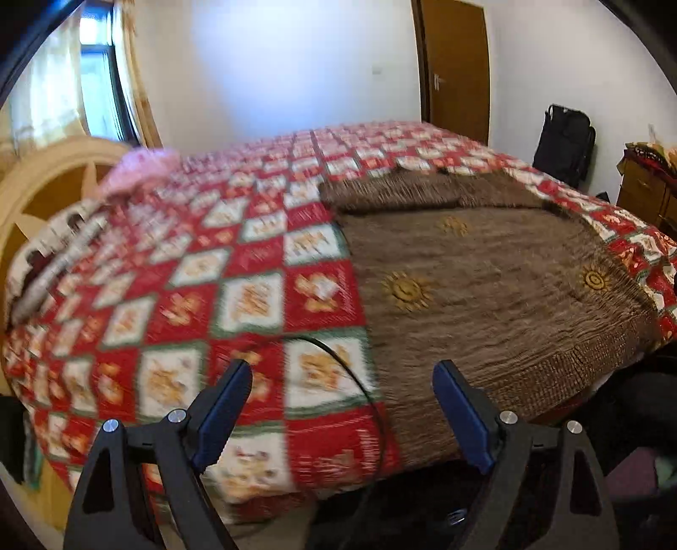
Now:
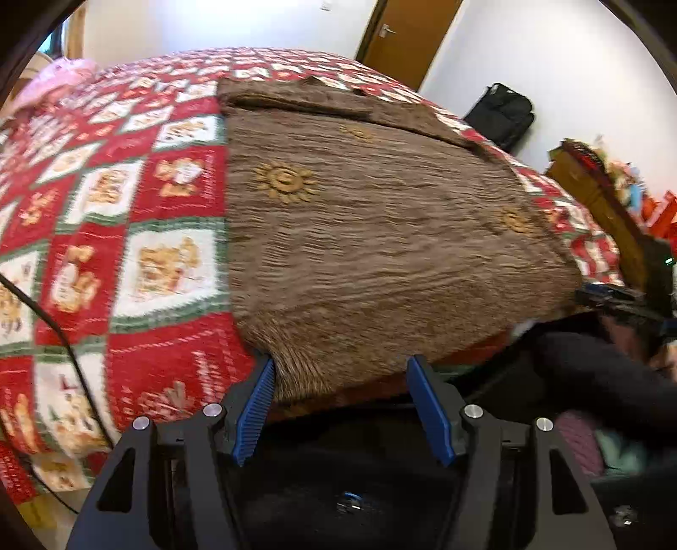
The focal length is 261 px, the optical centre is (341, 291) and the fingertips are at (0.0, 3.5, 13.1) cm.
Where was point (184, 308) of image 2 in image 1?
[348, 400]
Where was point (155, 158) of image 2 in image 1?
[291, 272]
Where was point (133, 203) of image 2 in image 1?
[284, 316]
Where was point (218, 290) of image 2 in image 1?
[372, 386]
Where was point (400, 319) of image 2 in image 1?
[500, 397]
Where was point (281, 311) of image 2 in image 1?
[419, 400]
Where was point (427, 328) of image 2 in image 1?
[520, 400]
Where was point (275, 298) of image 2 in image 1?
[414, 391]
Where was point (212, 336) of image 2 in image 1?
[370, 419]
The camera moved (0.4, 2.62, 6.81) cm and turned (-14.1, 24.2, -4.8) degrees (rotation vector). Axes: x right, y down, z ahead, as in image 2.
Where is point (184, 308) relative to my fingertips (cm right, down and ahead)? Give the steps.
Same point in image 1: (348, 400)
Lens distortion: too large to triangulate
Estimated depth ≈ 13.3 cm
Right of the camera ≈ -9.2 cm
Down from the camera ≈ 1.0 cm
From the fingertips = (right, down, depth) − fingertips = (-9.2, 1.0, 13.3) − (0.0, 3.5, 13.1) = (-9.2, -2.5, 0.2) cm
Is that point where the fingertips would close? no
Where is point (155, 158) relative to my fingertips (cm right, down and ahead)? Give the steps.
Same point in image 1: (291, 272)
Lens distortion: too large to triangulate
Estimated depth ≈ 18.4 cm
Right of the camera ≈ -18.4 cm
Down from the camera ≈ -13.2 cm
From the fingertips = (right, down, depth) − fingertips = (-18.4, -13.2, 18.4) − (0.0, 3.5, 13.1) = (-18.4, -16.7, 5.3) cm
Is that point where the fingertips would close? no
